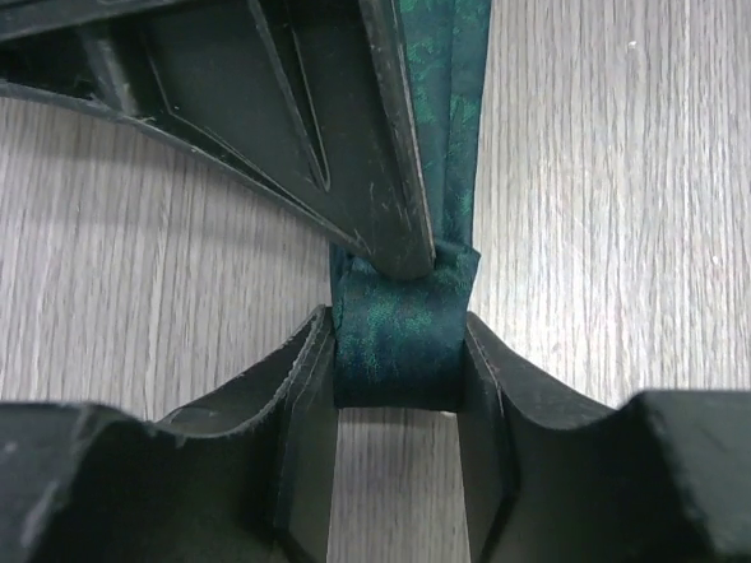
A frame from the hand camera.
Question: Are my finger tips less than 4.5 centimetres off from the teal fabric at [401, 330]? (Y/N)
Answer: Y

